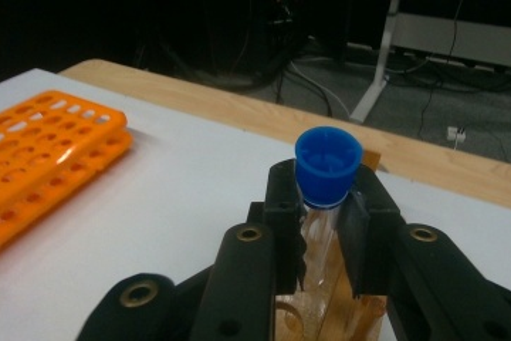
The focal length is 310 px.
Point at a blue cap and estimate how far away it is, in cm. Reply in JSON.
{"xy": [328, 151], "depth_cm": 7.4}
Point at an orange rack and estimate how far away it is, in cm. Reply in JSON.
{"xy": [58, 137], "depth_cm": 29.4}
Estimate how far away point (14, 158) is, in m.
0.272
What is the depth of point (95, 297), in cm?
23.1
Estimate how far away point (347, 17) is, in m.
1.437
